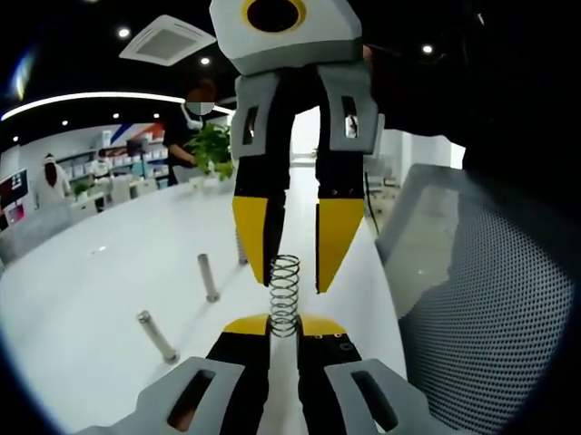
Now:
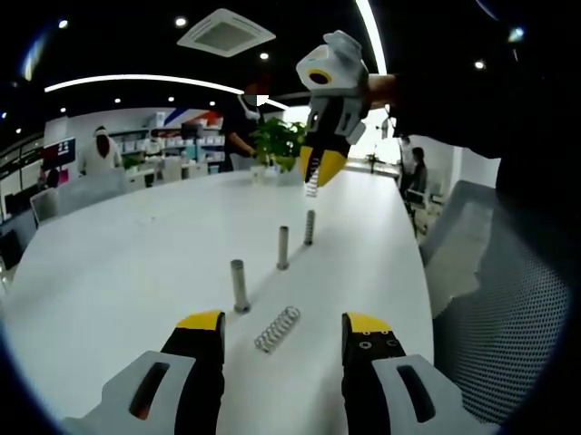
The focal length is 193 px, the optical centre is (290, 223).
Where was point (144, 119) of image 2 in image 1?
[91, 139]
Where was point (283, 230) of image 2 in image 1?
[203, 256]
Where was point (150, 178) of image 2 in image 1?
[100, 203]
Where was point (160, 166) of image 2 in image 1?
[108, 188]
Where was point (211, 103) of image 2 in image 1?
[155, 115]
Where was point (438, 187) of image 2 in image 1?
[390, 170]
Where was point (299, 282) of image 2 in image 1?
[232, 312]
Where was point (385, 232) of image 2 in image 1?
hidden
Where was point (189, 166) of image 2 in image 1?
[137, 184]
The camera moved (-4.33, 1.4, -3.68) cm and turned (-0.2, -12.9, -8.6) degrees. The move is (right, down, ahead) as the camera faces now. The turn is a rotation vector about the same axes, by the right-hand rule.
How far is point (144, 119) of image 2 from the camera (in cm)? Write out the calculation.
Same point in image 1: (91, 139)
Lens distortion: too large to triangulate
Depth by eye ≈ 284.7 cm
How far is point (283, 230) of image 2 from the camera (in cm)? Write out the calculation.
Same point in image 1: (203, 256)
Lens distortion: too large to triangulate
Depth by eye ≈ 23.8 cm
